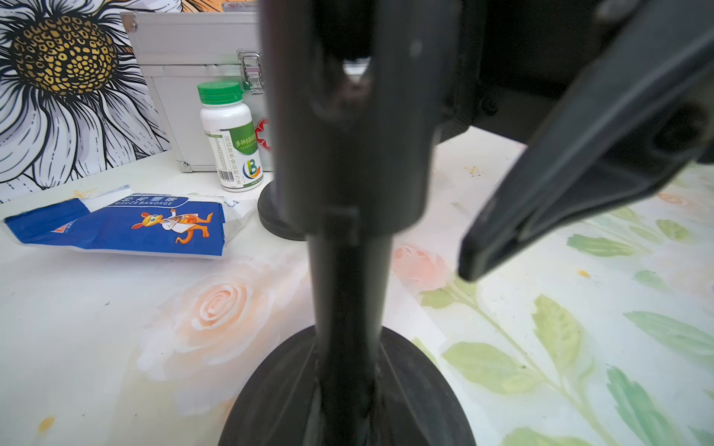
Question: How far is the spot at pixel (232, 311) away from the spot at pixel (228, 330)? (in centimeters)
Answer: 1.3 centimeters

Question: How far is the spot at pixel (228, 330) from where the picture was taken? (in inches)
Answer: 6.5 inches

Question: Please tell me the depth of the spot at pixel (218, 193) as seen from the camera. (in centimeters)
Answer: 30.3 centimeters

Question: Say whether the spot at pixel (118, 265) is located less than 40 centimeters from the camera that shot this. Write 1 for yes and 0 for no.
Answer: 1

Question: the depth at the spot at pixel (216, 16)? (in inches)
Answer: 9.9 inches

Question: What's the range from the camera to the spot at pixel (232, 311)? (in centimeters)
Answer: 17.7 centimeters

